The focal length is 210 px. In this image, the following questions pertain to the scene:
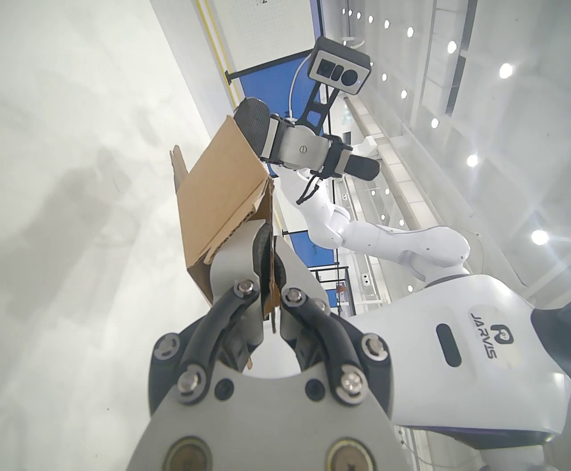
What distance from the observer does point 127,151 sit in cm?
29.5

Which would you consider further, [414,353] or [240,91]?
[240,91]

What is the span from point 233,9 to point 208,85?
0.912 m

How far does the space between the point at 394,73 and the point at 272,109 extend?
4.291 m

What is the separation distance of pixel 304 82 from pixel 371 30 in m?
4.729

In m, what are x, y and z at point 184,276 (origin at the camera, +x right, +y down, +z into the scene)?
(-0.165, 0.069, 0.398)

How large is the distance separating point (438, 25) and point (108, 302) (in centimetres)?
607.9

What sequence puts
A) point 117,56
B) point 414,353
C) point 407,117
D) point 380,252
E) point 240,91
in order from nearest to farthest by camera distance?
1. point 117,56
2. point 414,353
3. point 380,252
4. point 240,91
5. point 407,117

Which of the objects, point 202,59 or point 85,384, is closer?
point 85,384

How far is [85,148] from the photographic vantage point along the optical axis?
0.765 feet

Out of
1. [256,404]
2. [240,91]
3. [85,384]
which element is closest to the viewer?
[256,404]

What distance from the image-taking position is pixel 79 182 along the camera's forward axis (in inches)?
8.77

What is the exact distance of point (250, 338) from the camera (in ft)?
0.303

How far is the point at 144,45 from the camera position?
13.45 inches

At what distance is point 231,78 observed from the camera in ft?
8.349

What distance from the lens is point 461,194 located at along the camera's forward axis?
159.37 inches

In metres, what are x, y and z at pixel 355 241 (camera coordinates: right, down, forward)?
(0.216, 0.005, 0.556)

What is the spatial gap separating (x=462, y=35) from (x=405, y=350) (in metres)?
5.399

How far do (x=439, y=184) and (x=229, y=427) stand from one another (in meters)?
5.851

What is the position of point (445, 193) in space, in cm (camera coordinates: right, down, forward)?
(365.9, -98.4, 437.4)

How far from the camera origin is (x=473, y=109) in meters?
3.391

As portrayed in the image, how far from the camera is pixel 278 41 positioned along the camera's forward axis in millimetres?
2245

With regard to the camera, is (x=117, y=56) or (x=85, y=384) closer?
(x=85, y=384)
